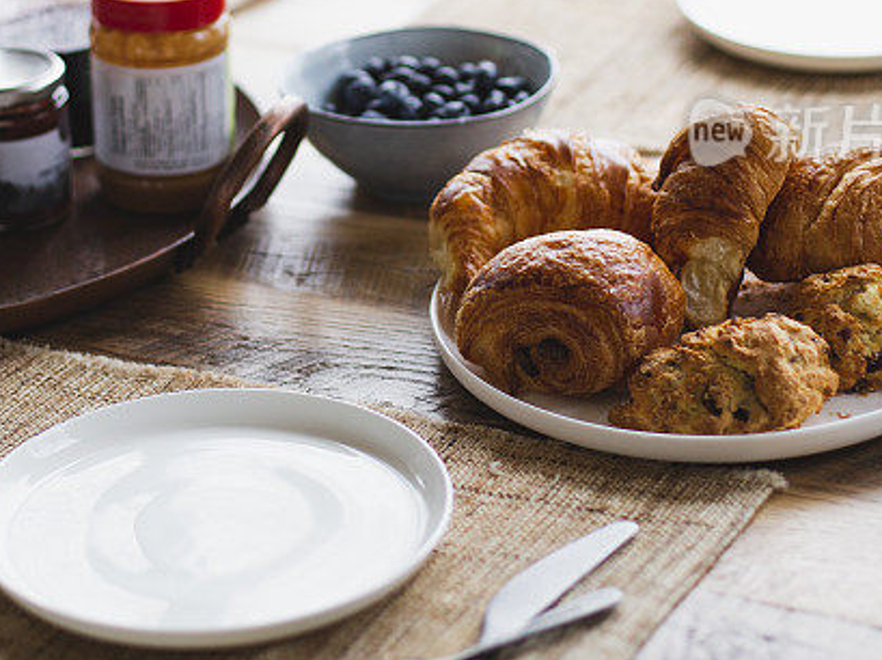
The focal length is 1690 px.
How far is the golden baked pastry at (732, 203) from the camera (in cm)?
90.6
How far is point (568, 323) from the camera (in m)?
0.867
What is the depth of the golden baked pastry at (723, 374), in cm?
83.8
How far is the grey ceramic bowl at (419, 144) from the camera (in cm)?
112.0
